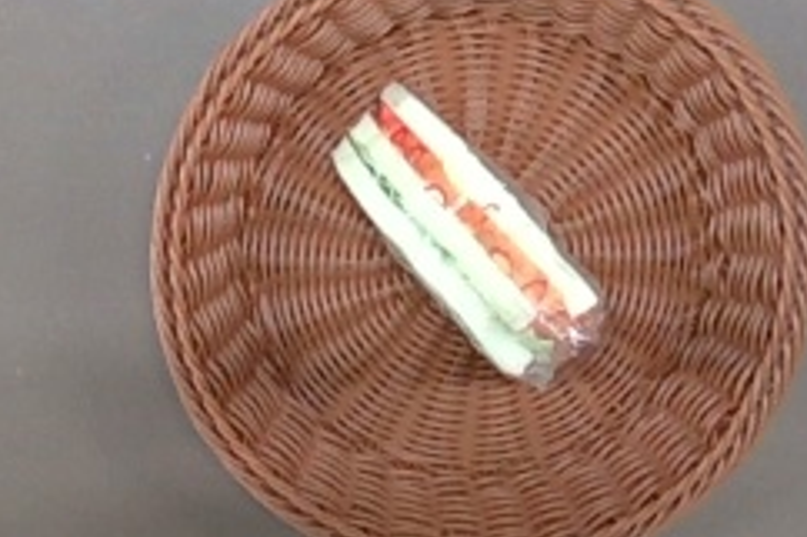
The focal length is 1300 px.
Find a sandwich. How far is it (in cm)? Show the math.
Position in the image: (465, 231)
Opposite edges: (418, 276), (515, 194)
Size in the image = √((515 − 418)² + (276 − 194)²) = 127 px
True size ≈ 5.1 cm
Depth = focal length × true size ÷ size in the image = 1300 × 5.1 ÷ 127 = 52.2 cm
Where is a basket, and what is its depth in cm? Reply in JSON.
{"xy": [271, 295], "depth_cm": 62.1}
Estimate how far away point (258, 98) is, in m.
0.58
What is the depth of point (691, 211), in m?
0.60
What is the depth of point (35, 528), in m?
0.66
